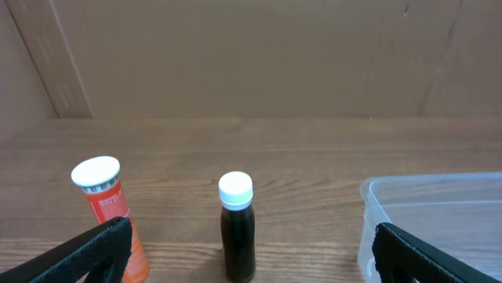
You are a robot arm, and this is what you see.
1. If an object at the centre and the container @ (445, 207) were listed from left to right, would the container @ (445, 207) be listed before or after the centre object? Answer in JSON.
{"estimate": "after"}
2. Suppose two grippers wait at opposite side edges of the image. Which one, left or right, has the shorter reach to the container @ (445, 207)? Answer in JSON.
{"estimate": "right"}
